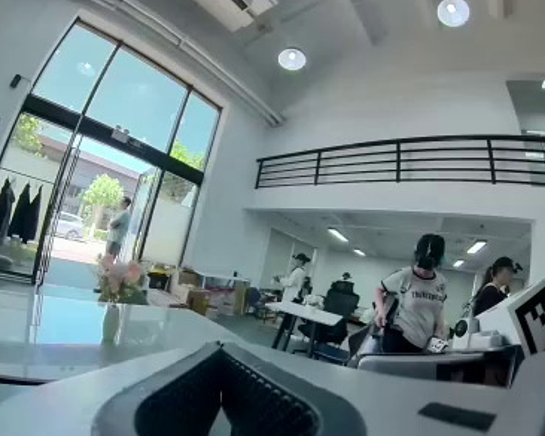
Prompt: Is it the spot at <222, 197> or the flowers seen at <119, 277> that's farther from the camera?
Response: The spot at <222, 197>

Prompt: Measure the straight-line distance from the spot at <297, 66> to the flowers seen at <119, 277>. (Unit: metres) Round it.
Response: Around 4.8 m

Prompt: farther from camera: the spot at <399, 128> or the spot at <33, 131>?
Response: The spot at <399, 128>

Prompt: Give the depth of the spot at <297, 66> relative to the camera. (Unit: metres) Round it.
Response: Around 4.1 m

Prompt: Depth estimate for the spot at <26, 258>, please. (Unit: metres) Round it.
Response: Around 2.1 m

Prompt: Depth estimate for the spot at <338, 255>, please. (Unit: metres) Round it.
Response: Around 7.7 m

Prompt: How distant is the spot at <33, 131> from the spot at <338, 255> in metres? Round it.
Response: Around 8.4 m

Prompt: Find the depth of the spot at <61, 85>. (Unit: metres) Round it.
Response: Around 2.3 m

